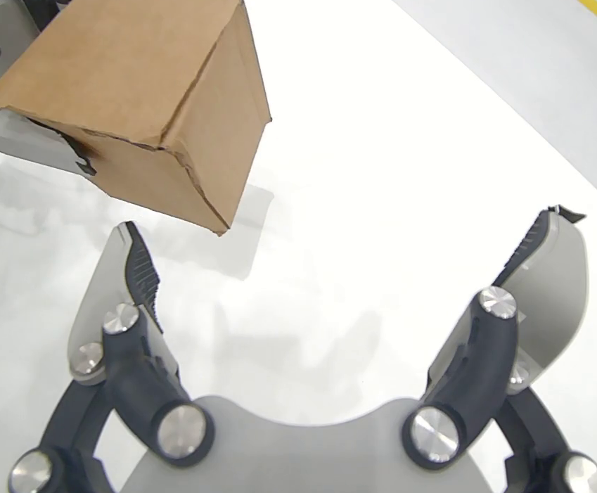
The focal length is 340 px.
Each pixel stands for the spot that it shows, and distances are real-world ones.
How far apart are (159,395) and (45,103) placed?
122 mm

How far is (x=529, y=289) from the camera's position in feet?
0.27

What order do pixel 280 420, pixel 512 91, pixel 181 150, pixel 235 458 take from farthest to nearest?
pixel 512 91 > pixel 280 420 > pixel 181 150 > pixel 235 458

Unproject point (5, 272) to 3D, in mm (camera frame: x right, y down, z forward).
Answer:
(-256, 23, 301)

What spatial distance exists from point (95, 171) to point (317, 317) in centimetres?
20.6

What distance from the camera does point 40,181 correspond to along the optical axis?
31.6 cm

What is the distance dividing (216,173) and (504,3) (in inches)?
65.71

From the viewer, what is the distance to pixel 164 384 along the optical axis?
7.8 cm

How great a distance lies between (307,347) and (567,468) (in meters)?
0.24

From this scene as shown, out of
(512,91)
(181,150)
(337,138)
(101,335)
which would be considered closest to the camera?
(101,335)

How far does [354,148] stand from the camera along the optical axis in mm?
332

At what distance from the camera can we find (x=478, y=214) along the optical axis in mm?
325

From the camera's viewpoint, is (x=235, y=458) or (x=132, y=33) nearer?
(x=235, y=458)

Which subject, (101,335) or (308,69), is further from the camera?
(308,69)

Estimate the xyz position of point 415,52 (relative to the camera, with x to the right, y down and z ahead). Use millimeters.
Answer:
(131, -224, 356)

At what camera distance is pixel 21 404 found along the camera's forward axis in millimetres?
284

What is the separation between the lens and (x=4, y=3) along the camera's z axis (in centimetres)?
14.7

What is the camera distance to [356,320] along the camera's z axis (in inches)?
11.99

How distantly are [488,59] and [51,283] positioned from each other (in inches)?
56.22

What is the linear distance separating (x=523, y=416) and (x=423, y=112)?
328mm

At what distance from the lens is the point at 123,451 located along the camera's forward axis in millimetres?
281

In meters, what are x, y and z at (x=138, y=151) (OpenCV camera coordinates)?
(-0.062, -0.036, 0.127)

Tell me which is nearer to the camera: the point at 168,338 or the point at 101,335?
the point at 101,335
